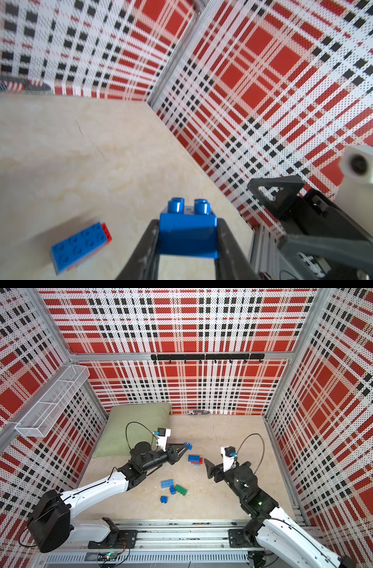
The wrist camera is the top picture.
Q1. The spot at (x=255, y=100) — depth in cm? No need to be exact.
A1. 60 cm

Q2. What's the z-distance of the spot at (x=54, y=116) from the camera in cm? No need to be exact.
A2. 41 cm

Q3. Need the farther of the spot at (x=231, y=268) and the small dark blue lego brick located at (x=187, y=230) from the camera.
A3. the small dark blue lego brick located at (x=187, y=230)

Q4. Camera-to-spot at (x=41, y=241) range in cm? No need to be exact.
A4. 25 cm

Q5. What's the depth to the spot at (x=139, y=222) in cm? No need to be exact.
A5. 36 cm

Q6. Give the depth of the spot at (x=269, y=127) relative to the camera. [cm] No need to be exact.
A6. 59 cm

Q7. Using depth, how far is the small dark blue lego brick located at (x=187, y=230) from the spot at (x=255, y=100) in cm? No need to be exact.
A7. 61 cm

Q8. In this picture, how far from the camera is the spot at (x=315, y=193) in cm? No need to be exact.
A8. 22 cm

